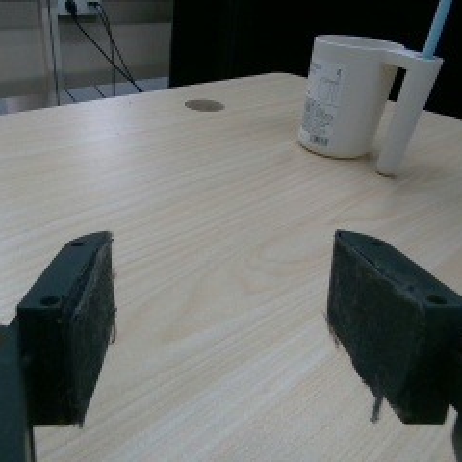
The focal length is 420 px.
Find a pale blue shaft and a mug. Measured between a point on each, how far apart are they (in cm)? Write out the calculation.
Pale blue shaft: pixel (439, 24), depth ≈ 29.5 cm
Mug: pixel (341, 93), depth ≈ 35.5 cm
Gap across the image ≈ 5.7 cm
Depth gap = 35.5 - 29.5 = 6.0 cm
Distance = sqrt(gap across the image^2 + depth gap^2) = sqrt(5.7^2 + 6.0^2) = 8.3 cm
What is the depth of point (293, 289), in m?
0.23
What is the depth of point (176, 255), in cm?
24.9
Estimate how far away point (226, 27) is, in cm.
135.0
